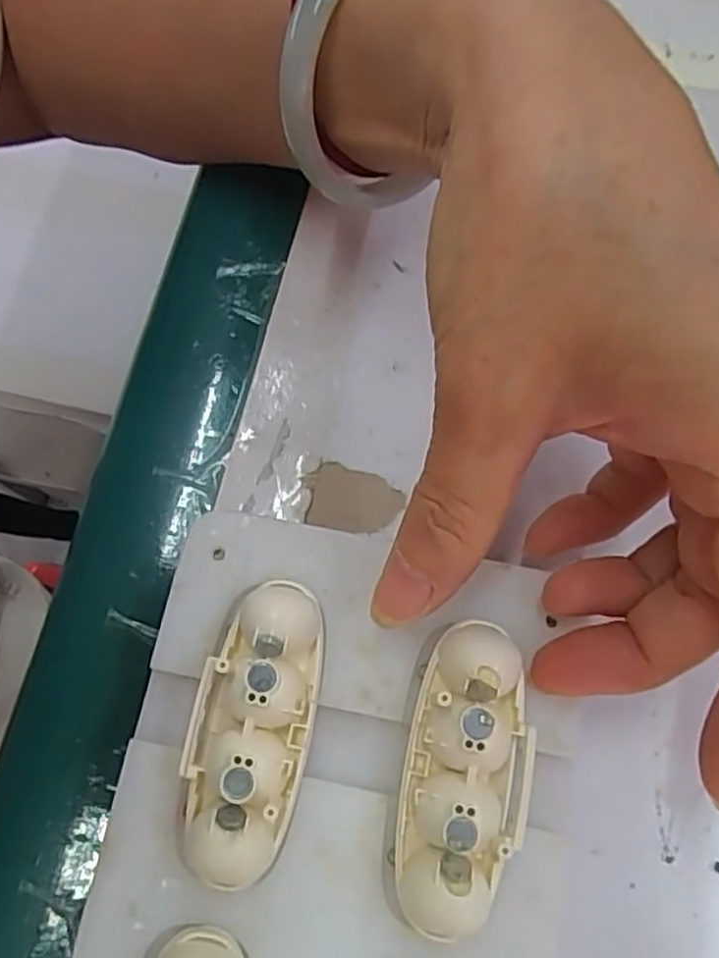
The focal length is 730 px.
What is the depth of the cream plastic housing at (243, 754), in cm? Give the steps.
Edges: (286, 580), (214, 889)
Real size ≈ 6.9 cm
Size in pixels = √((286 - 214)² + (889 - 580)²) = 317 px
Distance = focal length × real size / size in pixels = 730 × 6.9 / 317 = 15.9 cm
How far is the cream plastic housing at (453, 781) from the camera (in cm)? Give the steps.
Edges: (492, 625), (441, 942)
Real size ≈ 6.8 cm
Size in pixels = √((492 - 441)² + (942 - 625)²) = 321 px
Distance = focal length × real size / size in pixels = 730 × 6.8 / 321 = 15.5 cm
